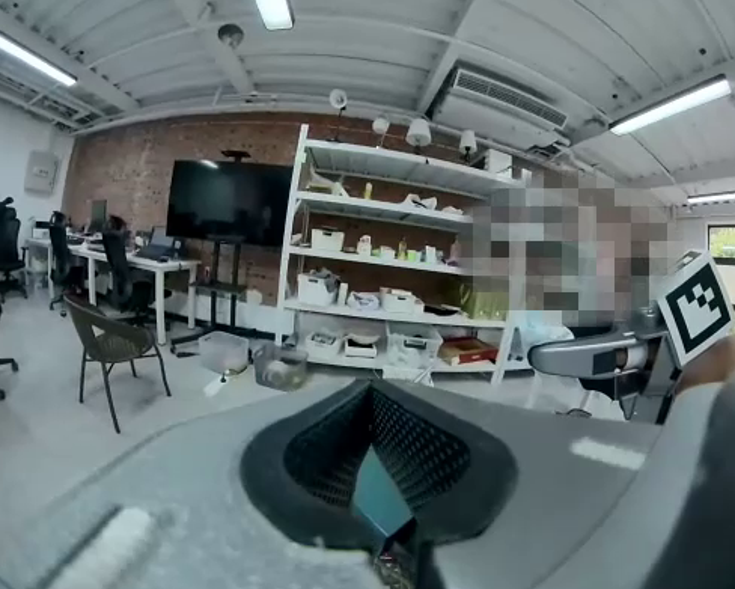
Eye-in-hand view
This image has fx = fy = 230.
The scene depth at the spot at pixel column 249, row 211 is 173 cm.
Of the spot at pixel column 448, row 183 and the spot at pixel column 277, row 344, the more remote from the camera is the spot at pixel column 448, row 183.
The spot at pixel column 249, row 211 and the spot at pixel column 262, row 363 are 125 cm apart.
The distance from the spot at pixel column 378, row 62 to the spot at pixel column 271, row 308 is 274 cm.
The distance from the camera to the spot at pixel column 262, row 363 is 159 cm.
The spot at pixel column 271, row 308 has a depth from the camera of 235 cm.
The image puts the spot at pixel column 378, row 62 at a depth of 153 cm.
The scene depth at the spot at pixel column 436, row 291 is 242 cm.
